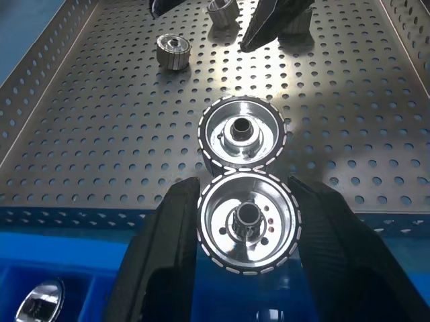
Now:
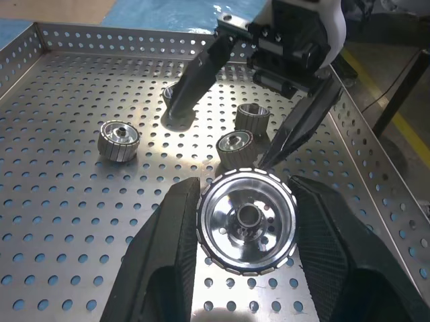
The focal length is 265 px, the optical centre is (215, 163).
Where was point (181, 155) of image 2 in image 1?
[228, 61]
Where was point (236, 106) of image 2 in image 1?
hidden
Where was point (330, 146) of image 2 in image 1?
[378, 36]
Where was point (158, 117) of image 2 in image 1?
[206, 32]
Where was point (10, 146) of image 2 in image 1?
[91, 69]
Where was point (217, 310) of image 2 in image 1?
hidden
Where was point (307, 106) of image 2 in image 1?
out of view
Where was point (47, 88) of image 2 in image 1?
[110, 23]
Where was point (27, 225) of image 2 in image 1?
[113, 120]
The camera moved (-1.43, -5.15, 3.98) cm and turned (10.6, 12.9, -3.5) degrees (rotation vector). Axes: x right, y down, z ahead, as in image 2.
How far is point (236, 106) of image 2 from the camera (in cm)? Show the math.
In image 1: hidden, so can't triangulate
Depth ≈ 32.1 cm
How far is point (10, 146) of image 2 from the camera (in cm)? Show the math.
In image 1: (91, 69)
Lens distortion: small
Corrected for the turn = (91, 69) rotated by (-10.6, -12.9, 3.5) degrees = (23, 103)
Disparity in y = 103 - 146 = -43 px
Pixels from centre = 103 - 163 = -60 px
Depth = (focal length * move down - pixels from centre * move ahead) / disparity = (265 * (-5.15) - (-60) * 3.98) / (-43) = (-1364.75 - (-238.8)) / (-43) = -1125.95 / (-43) = 26.2 cm
